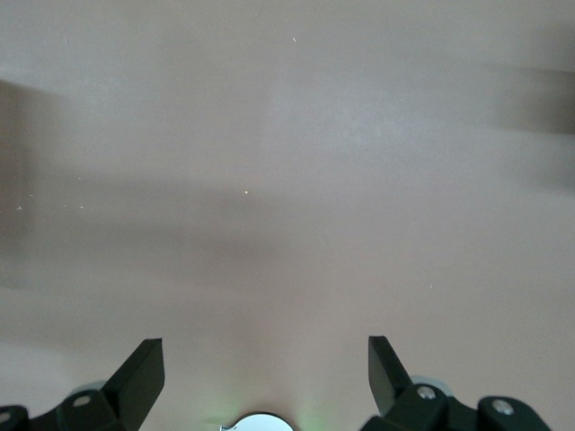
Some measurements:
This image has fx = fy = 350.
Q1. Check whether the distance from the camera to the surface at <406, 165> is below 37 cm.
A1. no

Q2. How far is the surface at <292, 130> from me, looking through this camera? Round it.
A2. Roughly 61 cm.

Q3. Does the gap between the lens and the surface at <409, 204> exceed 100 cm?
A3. no

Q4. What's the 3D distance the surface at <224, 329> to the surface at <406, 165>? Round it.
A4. My estimate is 47 cm.

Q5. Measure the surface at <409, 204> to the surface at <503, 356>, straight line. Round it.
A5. Just about 36 cm.

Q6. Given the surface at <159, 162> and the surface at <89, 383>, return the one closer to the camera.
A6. the surface at <159, 162>

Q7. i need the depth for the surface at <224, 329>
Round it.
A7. Depth: 69 cm.

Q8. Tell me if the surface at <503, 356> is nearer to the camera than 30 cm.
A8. no

